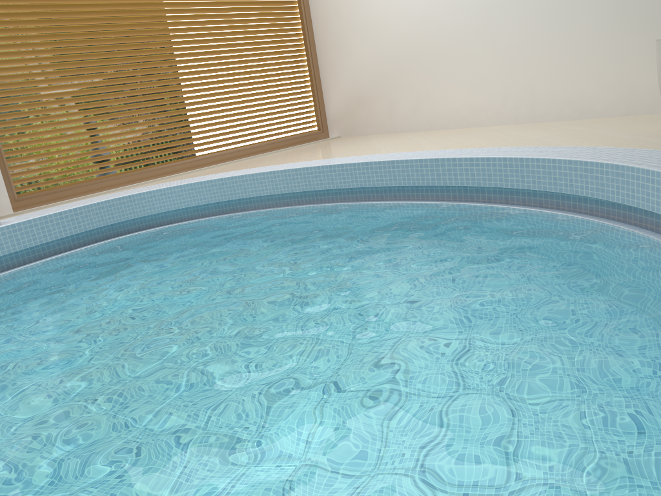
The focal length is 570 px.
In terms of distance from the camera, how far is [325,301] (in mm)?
2598

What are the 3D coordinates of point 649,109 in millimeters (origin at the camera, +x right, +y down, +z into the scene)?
(2887, -1252, 5178)

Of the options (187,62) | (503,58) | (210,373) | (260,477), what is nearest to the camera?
(260,477)

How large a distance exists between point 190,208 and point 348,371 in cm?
347

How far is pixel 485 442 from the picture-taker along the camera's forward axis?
1450 mm

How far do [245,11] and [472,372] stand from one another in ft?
22.0

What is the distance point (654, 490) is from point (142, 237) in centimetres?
411

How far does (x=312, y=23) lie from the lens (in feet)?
25.4

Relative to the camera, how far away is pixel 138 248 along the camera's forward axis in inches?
168

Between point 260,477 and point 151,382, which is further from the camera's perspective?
point 151,382

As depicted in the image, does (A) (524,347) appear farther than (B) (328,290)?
No

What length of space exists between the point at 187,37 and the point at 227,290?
483 cm

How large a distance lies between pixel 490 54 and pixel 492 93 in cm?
41

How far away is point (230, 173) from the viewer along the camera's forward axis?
5088 millimetres

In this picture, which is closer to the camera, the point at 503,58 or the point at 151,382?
the point at 151,382

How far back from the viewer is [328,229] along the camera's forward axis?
3.93 meters

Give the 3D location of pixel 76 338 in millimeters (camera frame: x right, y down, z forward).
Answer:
(-1164, 416, 2623)

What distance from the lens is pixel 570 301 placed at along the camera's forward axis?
219cm

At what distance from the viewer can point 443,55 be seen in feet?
21.3

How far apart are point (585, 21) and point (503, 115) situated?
1.21m

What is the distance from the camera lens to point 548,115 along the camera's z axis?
5849mm

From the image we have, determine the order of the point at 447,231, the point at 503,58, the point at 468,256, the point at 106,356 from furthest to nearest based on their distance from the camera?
the point at 503,58
the point at 447,231
the point at 468,256
the point at 106,356

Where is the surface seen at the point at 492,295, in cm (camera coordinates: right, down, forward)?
(67, 20, 236)
